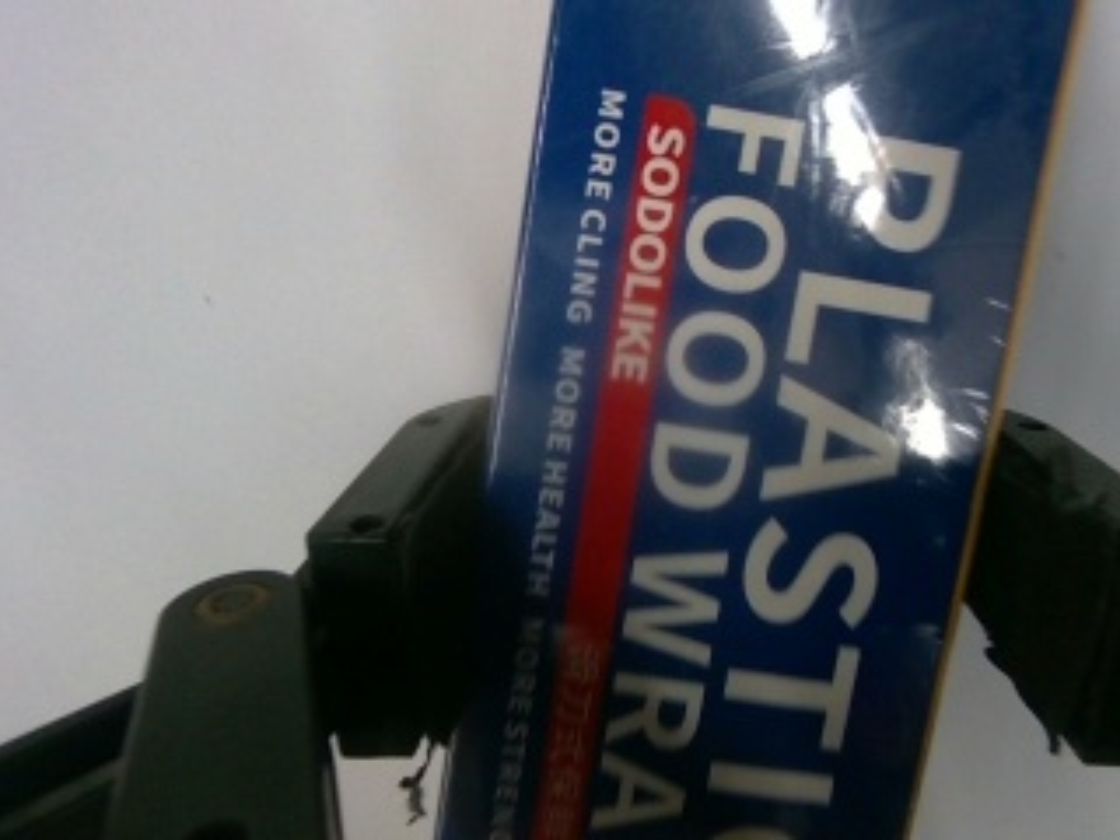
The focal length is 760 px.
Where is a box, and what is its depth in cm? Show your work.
Position in the image: (789, 148)
Edges: (500, 382), (989, 452)
Apparent size = √((989 − 500)² + (452 − 382)²) = 494 px
True size ≈ 4.5 cm
Distance from the camera = focal length × true size / apparent size = 760 × 4.5 / 494 = 6.9 cm
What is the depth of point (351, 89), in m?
0.126
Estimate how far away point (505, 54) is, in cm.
12.5
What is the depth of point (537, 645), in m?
0.071
